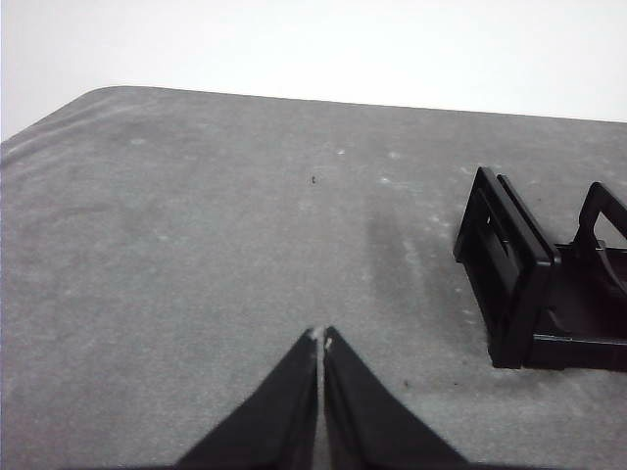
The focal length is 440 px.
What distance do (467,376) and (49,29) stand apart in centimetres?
73.2

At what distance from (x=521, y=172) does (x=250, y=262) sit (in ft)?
1.139

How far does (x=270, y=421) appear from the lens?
0.256ft

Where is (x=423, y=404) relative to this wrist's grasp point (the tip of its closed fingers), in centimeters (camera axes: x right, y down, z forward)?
(5.5, 6.2, 11.9)

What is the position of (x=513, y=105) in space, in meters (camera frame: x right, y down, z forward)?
(0.297, -0.201, 0.689)

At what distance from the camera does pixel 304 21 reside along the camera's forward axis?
2.082ft

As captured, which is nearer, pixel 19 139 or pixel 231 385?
pixel 231 385

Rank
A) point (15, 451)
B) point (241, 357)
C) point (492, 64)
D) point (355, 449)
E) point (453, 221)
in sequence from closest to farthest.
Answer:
point (355, 449) < point (15, 451) < point (241, 357) < point (453, 221) < point (492, 64)

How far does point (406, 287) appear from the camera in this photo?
0.326m

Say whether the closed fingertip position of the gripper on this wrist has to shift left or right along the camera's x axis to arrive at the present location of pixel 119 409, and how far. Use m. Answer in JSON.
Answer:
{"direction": "left", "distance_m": 0.104}

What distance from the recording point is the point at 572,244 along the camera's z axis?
0.351 metres

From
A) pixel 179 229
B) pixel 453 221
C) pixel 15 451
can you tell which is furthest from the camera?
pixel 453 221

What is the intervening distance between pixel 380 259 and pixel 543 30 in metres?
0.491

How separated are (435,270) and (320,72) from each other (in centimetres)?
43.5

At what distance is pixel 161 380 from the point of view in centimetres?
24.6

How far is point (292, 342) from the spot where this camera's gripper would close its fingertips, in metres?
0.157

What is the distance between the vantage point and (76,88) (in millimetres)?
699

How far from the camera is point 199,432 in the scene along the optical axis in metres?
0.221

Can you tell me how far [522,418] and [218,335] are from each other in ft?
0.586

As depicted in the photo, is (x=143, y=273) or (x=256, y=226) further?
(x=256, y=226)

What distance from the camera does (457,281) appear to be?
336 mm

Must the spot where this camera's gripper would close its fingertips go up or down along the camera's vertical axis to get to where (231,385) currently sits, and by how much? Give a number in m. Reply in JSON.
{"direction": "down", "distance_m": 0.053}

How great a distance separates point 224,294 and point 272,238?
77 millimetres

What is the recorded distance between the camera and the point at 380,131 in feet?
1.980

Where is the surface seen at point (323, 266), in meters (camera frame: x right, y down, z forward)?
(0.002, 0.024, 0.341)

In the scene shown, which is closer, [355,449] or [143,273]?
[355,449]

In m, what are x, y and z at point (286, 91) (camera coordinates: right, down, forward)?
(-0.053, -0.224, 0.690)
